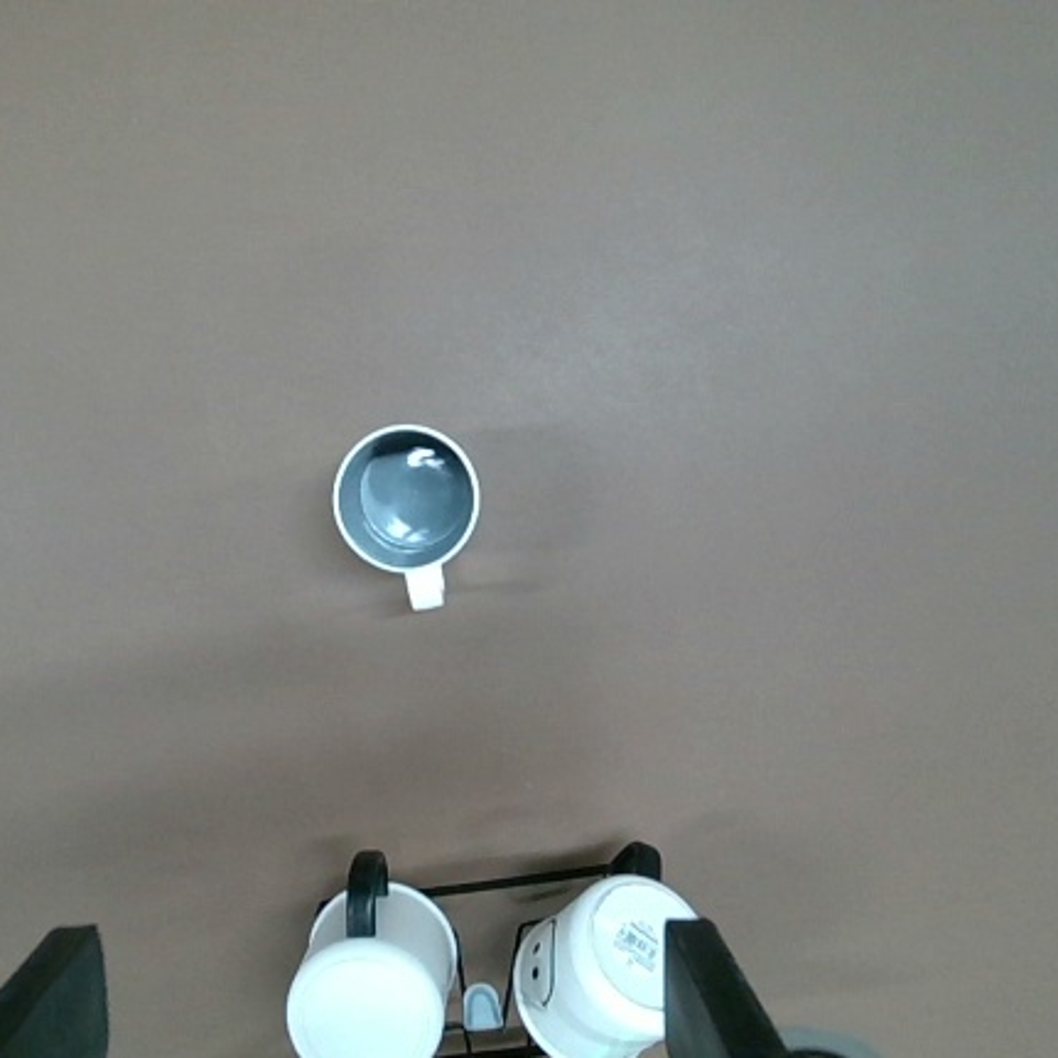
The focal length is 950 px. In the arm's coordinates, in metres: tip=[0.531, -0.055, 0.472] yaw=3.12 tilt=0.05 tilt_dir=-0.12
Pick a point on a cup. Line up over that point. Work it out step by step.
Cup: at (411, 497)
Spot straight below the gripper: (461, 604)
Gap right in the picture: about -0.030 m
Gap up in the picture: about 0.071 m
Picture right, in the arm's axes = (cos(yaw), sin(yaw)) = (cos(3.12), sin(3.12)) = (-1.000, 0.022)
Picture up, in the arm's axes = (-sin(yaw), cos(yaw)) = (-0.022, -1.000)
Move = gap right * picture right + gap up * picture up = -0.030 * (-1.000, 0.022) + 0.071 * (-0.022, -1.000) = (0.028, -0.072) m
Target = tip + move = (0.531, -0.055) + (0.028, -0.072) = (0.559, -0.127) m
Distance to move = sqrt(0.028^2 + (-0.072)^2) = 0.077 m
Already lined up (within 0.02 m)? 0.077 >= 0.02, so no
